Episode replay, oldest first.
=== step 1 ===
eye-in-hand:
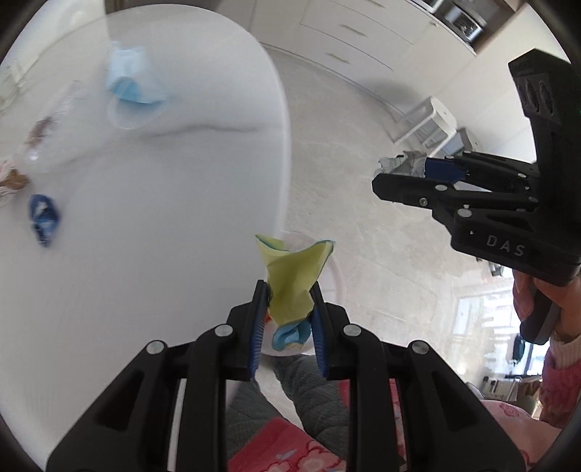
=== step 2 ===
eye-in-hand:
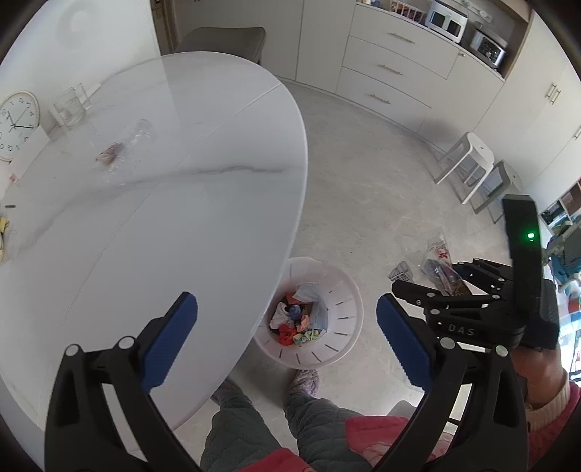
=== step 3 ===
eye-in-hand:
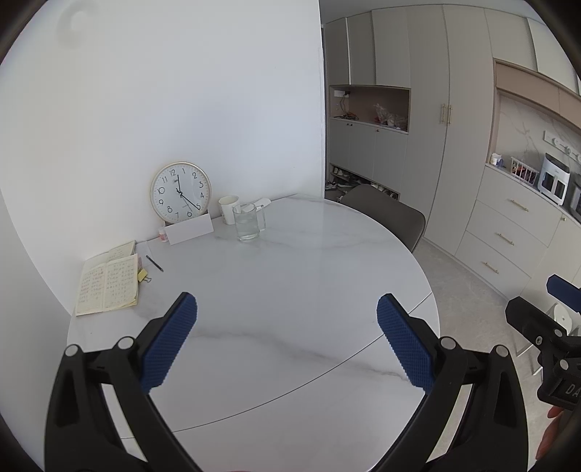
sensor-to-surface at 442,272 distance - 157.1 cm
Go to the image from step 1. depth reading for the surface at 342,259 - 105.9 cm
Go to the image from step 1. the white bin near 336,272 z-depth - 46.1 cm
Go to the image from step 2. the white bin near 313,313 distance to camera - 64.4 cm
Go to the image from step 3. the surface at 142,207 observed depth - 79.6 cm
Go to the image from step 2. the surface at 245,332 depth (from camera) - 23.0 cm
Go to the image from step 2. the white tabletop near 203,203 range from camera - 29.5 cm
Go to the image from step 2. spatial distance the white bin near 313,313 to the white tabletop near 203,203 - 48.5 cm
